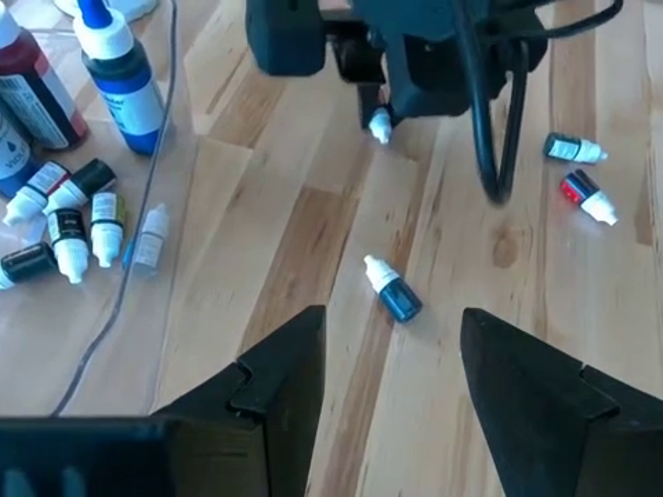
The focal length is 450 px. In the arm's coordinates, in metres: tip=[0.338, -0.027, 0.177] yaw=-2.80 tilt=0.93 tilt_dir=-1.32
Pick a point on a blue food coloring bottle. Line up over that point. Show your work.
Blue food coloring bottle: pixel (391, 293)
Going straight down, the gripper lands at: (344, 451)
Error right in the picture ≈ 0.027 m
Error up in the picture ≈ 0.090 m
Picture right, in the arm's axes = (cos(yaw), sin(yaw)) = (cos(-2.80), sin(-2.80)) = (-0.942, -0.335)
Picture up, in the arm's axes = (-sin(yaw), cos(yaw)) = (0.335, -0.942)
Move = error right × picture right + error up × picture up = 0.027 × (-0.942, -0.335) + 0.090 × (0.335, -0.942) = (0.005, -0.094) m
New position = tip + move = (0.338, -0.027) + (0.005, -0.094) = (0.343, -0.121) m
Length of the move = √(0.005² + (-0.094)²) = 0.094 m
Lined up before moving (within 0.02 m)? 0.094 ≥ 0.02, so no
